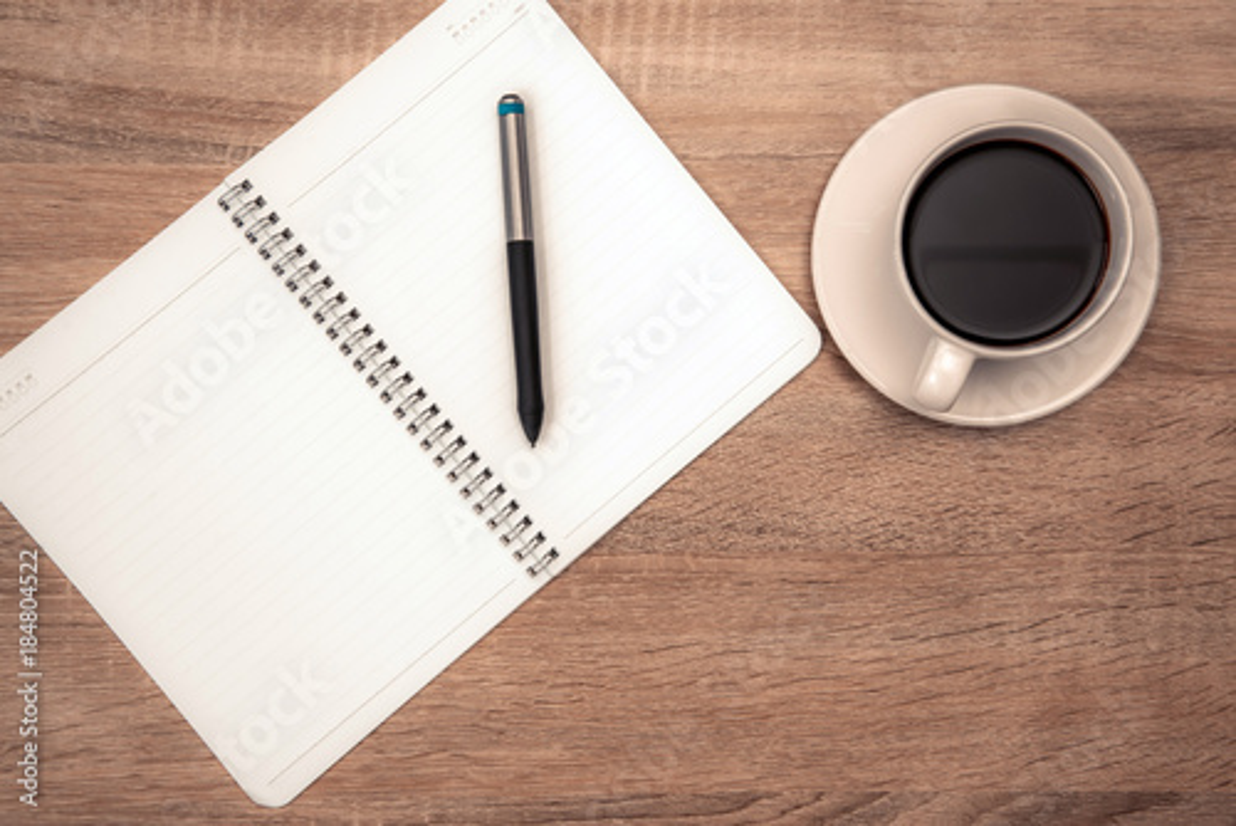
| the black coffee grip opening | 81 mm |
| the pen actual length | 151 mm |
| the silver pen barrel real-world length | 62 mm |
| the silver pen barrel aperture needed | 11 mm |
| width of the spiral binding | 16 mm |
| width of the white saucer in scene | 144 mm |
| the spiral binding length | 214 mm |
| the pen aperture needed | 12 mm |
